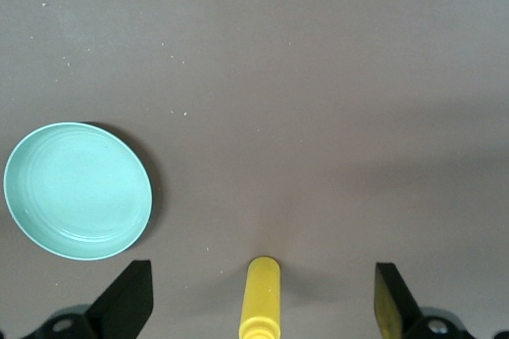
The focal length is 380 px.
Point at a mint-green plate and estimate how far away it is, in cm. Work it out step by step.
Position in the image: (77, 187)
Edge pixels: (24, 138), (131, 244)
Size in pixels = sqrt((131 - 24)^2 + (244 - 138)^2) = 151 px
Physical size ≈ 20.0 cm
Distance = focal length * physical size / size in pixels = 380 * 20.0 / 151 = 50.3 cm
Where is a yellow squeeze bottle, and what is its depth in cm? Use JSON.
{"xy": [258, 332], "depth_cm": 40.7}
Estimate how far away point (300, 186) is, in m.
0.54
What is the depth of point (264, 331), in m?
0.41
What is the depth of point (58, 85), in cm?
50.5
